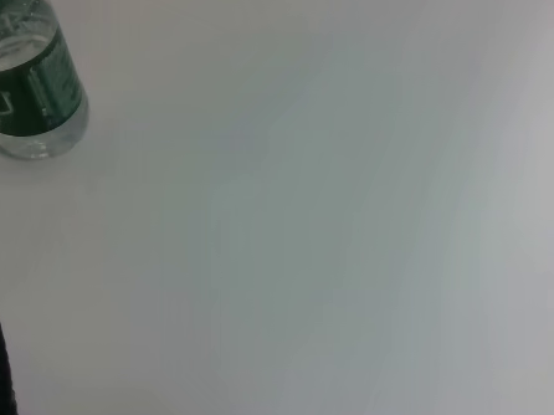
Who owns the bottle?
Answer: I can't tell from the photo who owns it.
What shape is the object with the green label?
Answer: It is roughly cylindrical.
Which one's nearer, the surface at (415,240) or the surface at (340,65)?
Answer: the surface at (415,240)
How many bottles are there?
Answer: There is one bottle in view.
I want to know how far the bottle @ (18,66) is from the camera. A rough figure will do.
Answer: 372 millimetres
